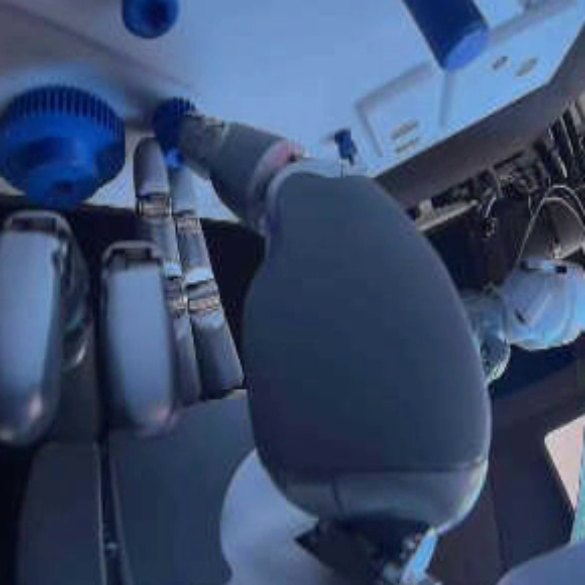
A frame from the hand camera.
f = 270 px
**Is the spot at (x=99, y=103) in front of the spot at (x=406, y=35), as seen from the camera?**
yes

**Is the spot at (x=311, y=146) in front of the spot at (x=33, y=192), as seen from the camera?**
no

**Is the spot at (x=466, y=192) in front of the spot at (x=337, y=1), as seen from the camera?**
no

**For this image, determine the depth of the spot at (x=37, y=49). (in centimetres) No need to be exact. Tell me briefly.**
4 cm, roughly.

